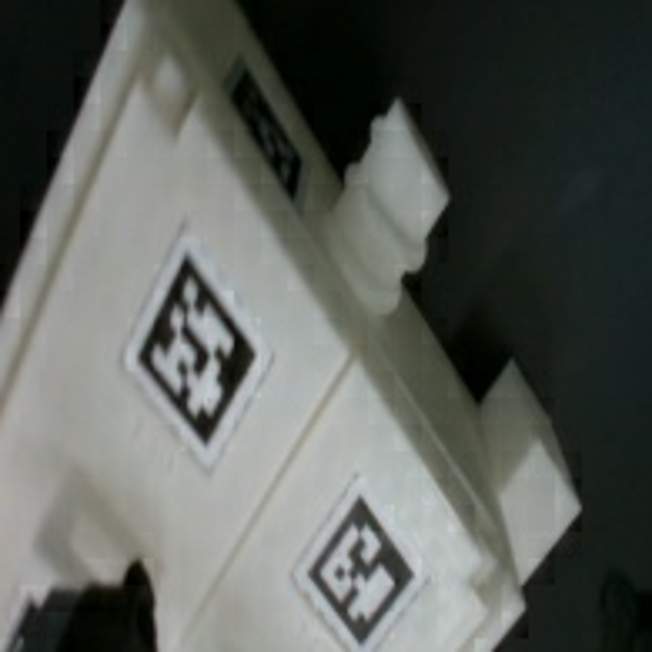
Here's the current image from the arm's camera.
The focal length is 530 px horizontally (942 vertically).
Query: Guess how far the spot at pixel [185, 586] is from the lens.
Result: The spot at pixel [185, 586] sits about 13.9 centimeters away.
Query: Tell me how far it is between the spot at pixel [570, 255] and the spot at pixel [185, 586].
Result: Looks like 13.1 centimeters.
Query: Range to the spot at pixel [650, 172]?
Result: It's about 16.3 centimeters away.
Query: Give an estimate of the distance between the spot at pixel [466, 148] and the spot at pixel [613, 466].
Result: Just about 9.0 centimeters.
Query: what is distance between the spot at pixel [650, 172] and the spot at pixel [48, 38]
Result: Looks like 18.6 centimeters.
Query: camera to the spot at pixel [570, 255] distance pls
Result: Estimated at 17.1 centimeters.
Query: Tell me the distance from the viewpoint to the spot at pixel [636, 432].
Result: That's 18.6 centimeters.
